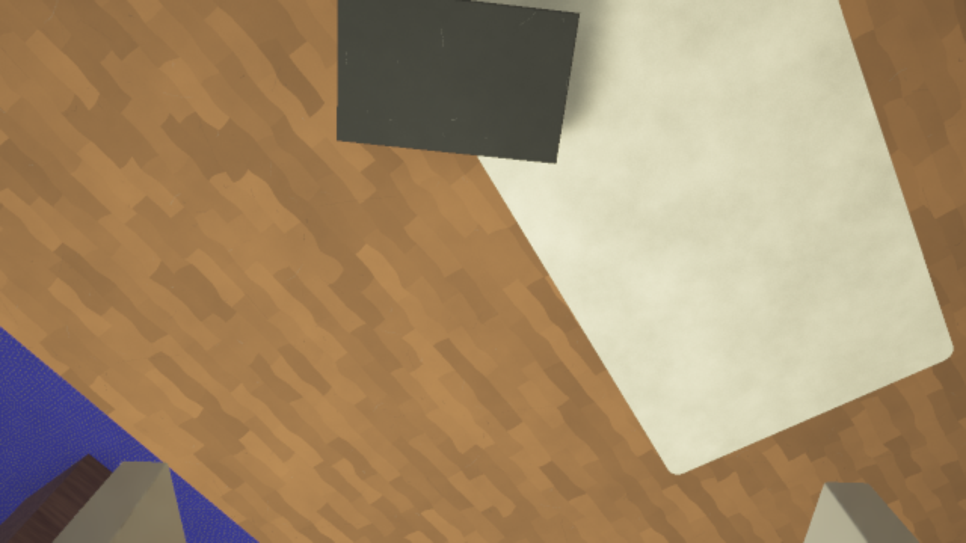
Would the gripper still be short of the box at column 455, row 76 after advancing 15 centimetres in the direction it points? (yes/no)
yes
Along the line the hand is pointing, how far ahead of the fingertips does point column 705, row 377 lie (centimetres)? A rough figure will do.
29
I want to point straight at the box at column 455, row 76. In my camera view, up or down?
up
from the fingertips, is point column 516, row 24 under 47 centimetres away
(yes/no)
yes
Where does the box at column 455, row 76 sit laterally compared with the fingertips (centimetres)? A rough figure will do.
2 to the left
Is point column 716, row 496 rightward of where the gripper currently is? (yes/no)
yes
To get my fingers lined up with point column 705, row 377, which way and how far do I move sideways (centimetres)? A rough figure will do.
16 to the right
